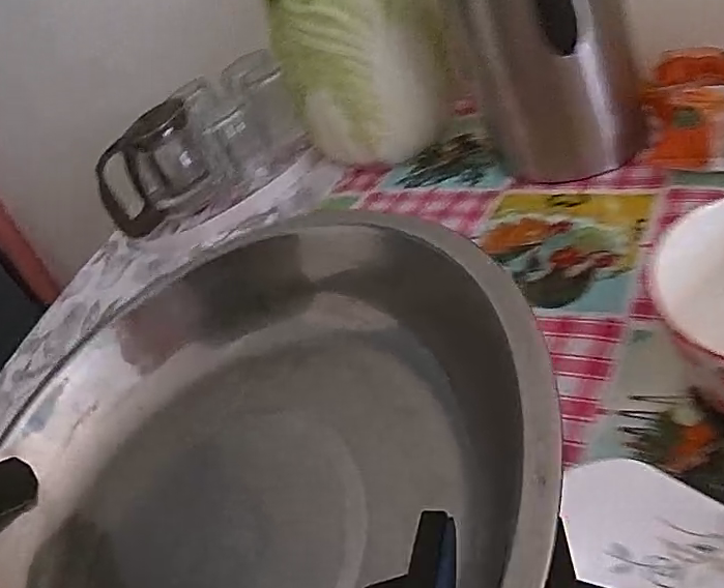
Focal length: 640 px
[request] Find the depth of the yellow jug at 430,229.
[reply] I'd need a view that shows the yellow jug, and this one doesn't.
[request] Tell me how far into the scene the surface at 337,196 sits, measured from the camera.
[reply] Maybe 56.2 cm.
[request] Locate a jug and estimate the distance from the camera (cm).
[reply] 202,143, 62.0 cm
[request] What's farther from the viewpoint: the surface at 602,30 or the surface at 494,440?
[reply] The surface at 602,30.
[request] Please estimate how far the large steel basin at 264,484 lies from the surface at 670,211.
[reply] It comes to 31.5 cm.
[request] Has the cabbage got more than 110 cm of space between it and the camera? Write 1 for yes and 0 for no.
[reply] 0
